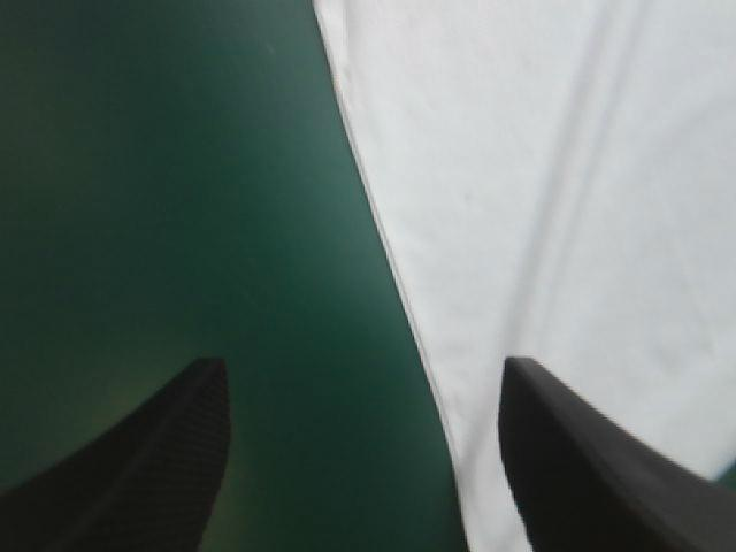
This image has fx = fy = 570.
Q: Give me the direct distance from the surface at (664, 449) to the surface at (593, 150). Use cm. No need to be exact. Answer in JSON.
A: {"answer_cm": 16}
Q: Estimate how far from the lens the surface at (462, 482) is. Use cm. No need to be exact. Answer in JSON.
A: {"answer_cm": 29}
Q: The surface at (506, 291) — depth (cm)? No need to be exact. Answer in JSON.
A: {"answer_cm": 30}
Q: How far is the surface at (464, 133) to the surface at (506, 291) (cm)? No need to be exact. Answer in JSON.
A: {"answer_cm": 9}
Q: What's the depth to the surface at (177, 354) (cm)? No need to be exact. Answer in JSON.
A: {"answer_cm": 31}
